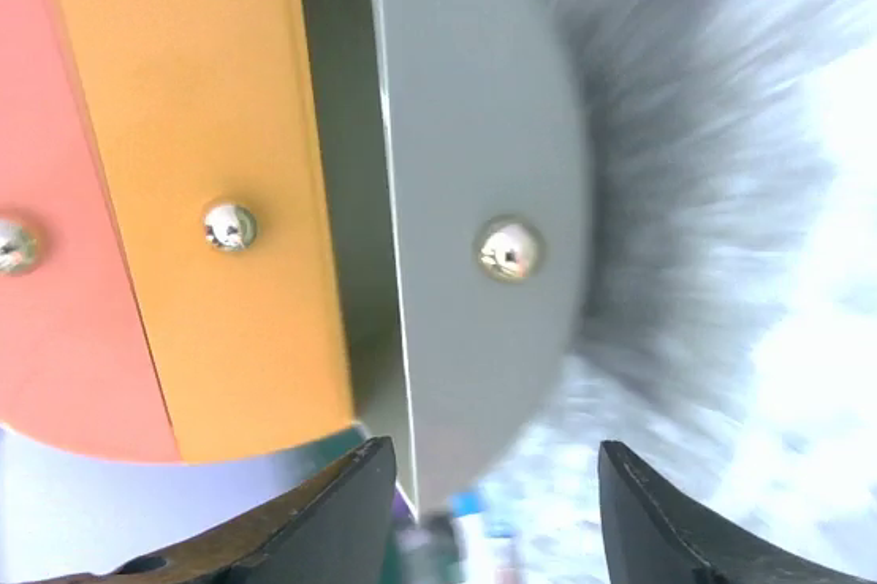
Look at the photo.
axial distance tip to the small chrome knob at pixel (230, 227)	111 mm
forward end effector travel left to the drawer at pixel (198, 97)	137 mm
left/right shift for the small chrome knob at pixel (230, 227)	left: 104 mm
